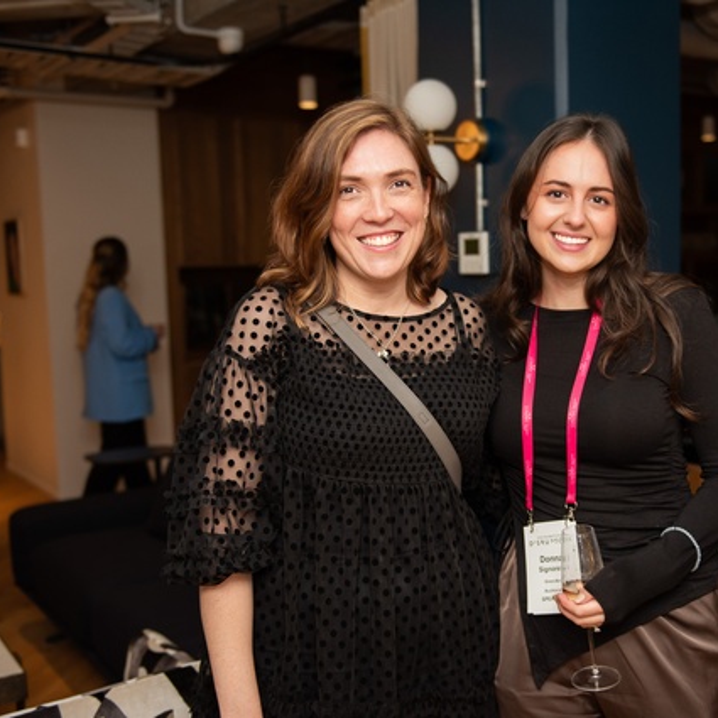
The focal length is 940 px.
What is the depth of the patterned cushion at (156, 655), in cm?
257.6
